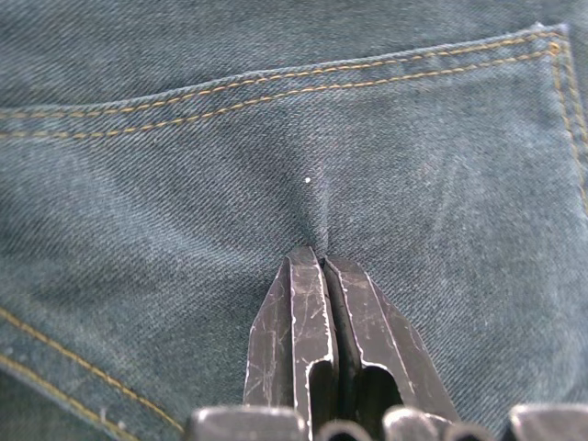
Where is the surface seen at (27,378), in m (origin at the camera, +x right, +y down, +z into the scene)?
(-0.059, 0.035, 0.078)

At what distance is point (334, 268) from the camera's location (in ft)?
0.271

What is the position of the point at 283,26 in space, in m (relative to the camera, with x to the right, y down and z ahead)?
(-0.003, -0.055, 0.101)

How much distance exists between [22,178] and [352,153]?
82 mm

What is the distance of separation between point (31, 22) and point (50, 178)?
3.8cm

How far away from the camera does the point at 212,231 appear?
3.80 inches

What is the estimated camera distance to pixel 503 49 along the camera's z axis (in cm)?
11.5

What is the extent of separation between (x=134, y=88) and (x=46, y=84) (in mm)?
20

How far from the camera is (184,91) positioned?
0.312 feet

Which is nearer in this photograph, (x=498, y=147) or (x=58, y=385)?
(x=58, y=385)

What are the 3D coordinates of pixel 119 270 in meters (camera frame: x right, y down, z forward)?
(-0.042, 0.012, 0.085)

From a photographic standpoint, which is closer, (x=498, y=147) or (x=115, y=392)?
(x=115, y=392)

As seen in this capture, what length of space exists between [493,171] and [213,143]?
0.085 metres

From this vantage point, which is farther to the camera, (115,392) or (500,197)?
(500,197)

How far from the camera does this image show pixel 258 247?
0.099 meters

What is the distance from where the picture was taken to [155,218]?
0.092 m

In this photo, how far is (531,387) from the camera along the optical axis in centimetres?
10.1

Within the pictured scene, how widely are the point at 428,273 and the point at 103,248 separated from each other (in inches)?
3.40

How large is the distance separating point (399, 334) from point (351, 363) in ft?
0.034

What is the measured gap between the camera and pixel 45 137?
0.085 m

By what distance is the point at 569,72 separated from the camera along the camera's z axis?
11.5 centimetres
